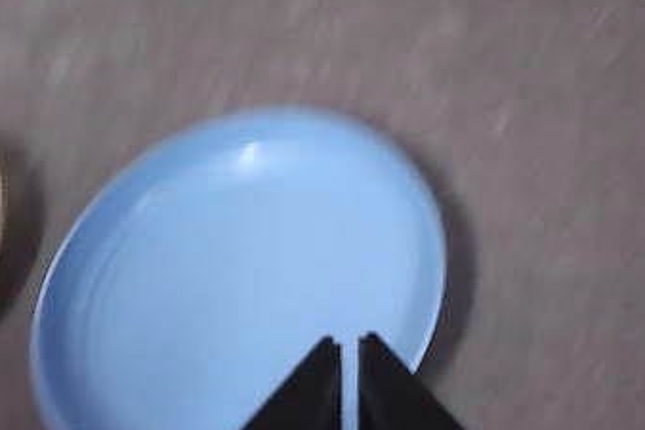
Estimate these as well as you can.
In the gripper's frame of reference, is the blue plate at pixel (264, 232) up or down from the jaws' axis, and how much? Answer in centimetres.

The gripper should go 12.1 centimeters down.

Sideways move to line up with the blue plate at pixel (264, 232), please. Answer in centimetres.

Estimate: 4.1 centimeters to the left.

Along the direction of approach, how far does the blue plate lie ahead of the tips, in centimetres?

Approx. 28.9 centimeters.

